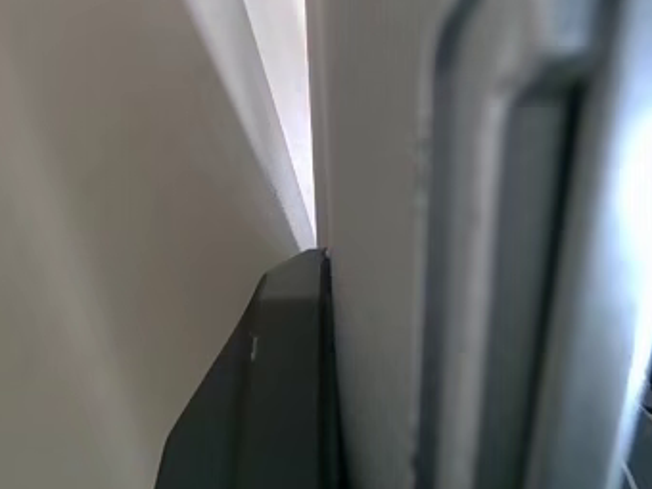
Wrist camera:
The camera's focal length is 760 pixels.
distance camera to the surface at (229, 447): 6.4cm
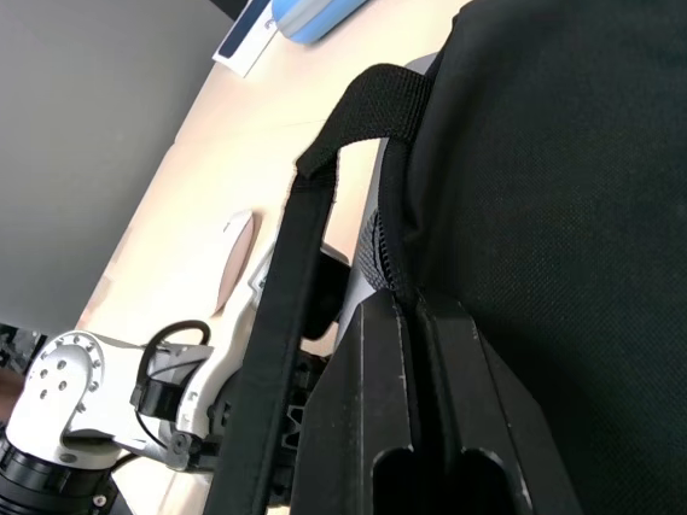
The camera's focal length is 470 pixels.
distance camera to the surface at (531, 262): 9.9cm
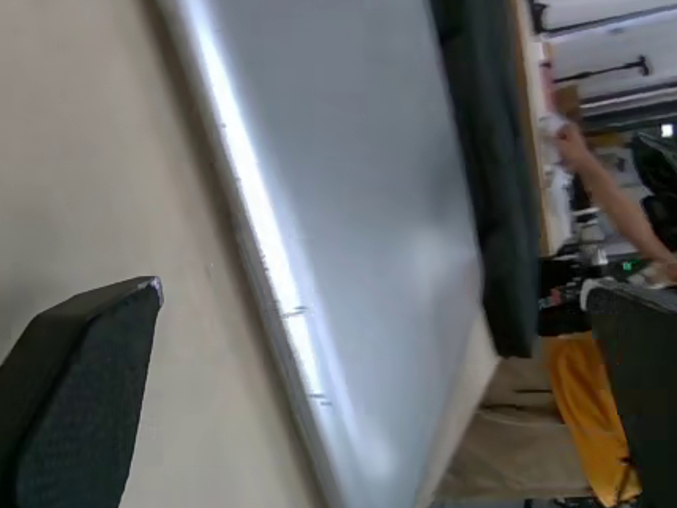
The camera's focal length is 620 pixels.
distance camera to the surface at (464, 22): 39.6cm
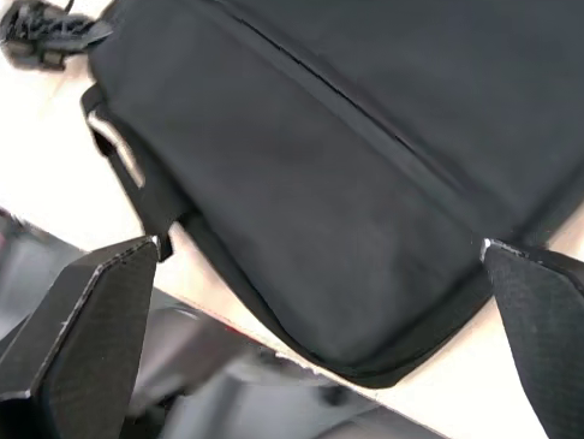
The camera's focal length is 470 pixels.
distance camera to the surface at (314, 212): 27.0cm
